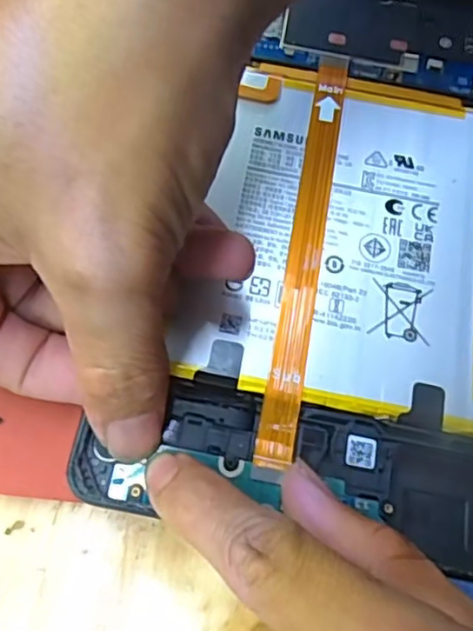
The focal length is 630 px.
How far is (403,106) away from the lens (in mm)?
217

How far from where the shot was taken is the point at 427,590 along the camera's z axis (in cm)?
13.8

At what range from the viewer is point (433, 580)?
0.142 metres

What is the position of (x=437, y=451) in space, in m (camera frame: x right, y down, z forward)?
(0.056, 0.038, 0.177)

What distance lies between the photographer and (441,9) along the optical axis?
23.3 cm

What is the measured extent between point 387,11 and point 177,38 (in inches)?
5.85

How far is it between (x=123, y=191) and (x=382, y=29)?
0.155 meters

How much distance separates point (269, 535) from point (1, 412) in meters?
0.086

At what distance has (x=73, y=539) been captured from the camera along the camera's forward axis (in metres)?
0.173

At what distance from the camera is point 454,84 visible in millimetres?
223

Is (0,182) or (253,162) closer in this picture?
(0,182)

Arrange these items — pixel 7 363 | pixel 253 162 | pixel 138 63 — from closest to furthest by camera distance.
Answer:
pixel 138 63, pixel 7 363, pixel 253 162

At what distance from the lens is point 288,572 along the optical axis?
0.124 m

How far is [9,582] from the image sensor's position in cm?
16.8

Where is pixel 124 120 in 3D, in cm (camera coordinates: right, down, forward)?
(-2.0, -3.6, 11.4)

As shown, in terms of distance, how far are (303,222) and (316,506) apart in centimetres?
8.8

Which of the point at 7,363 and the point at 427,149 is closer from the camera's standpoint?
the point at 7,363

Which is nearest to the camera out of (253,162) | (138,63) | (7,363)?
(138,63)

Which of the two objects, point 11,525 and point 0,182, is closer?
point 0,182

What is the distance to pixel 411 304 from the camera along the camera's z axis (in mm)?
191

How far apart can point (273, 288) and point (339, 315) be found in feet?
0.070

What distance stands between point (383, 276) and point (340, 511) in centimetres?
7.6

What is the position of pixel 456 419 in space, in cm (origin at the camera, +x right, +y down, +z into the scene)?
(6.2, 2.9, 18.0)
